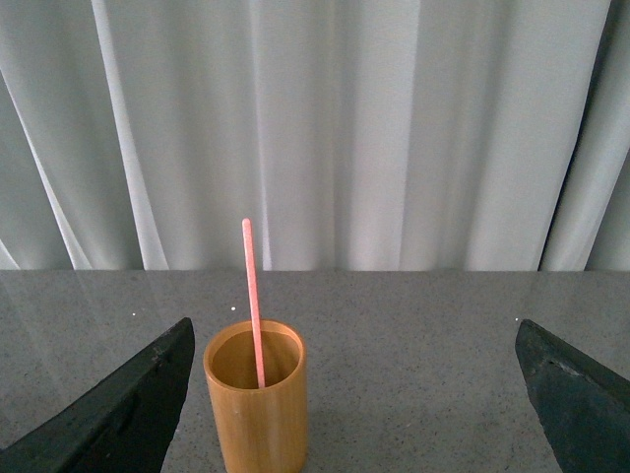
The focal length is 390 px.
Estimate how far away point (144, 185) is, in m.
0.56
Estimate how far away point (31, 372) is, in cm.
46.3
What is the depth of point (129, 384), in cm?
7.4
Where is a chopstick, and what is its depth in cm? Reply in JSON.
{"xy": [253, 297], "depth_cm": 32.5}
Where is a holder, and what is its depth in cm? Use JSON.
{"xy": [257, 404], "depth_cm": 28.1}
